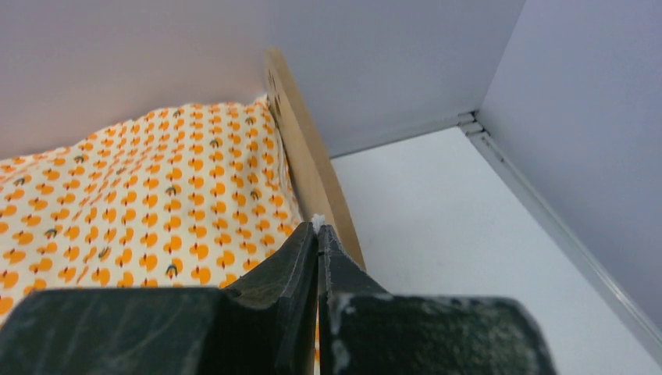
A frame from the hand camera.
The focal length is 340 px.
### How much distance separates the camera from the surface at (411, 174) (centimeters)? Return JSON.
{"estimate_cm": 58.2}

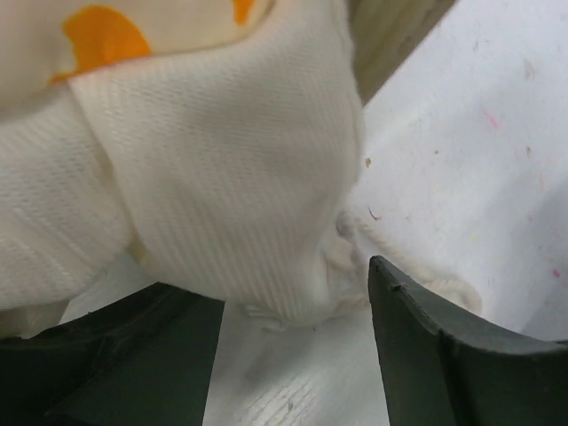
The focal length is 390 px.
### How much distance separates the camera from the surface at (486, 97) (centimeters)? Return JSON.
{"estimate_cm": 22.4}

